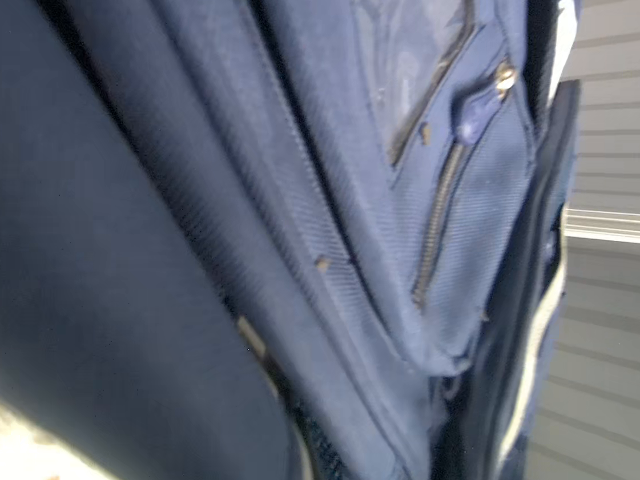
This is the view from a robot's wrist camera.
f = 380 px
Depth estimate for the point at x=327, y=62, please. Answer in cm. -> approximately 6.1 cm
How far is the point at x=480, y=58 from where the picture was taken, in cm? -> approximately 12.0 cm
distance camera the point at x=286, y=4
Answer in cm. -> approximately 5.5 cm
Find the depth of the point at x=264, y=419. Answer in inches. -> approximately 3.2 in
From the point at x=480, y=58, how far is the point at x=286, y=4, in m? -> approximately 0.086 m
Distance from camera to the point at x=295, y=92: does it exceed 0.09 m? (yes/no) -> no
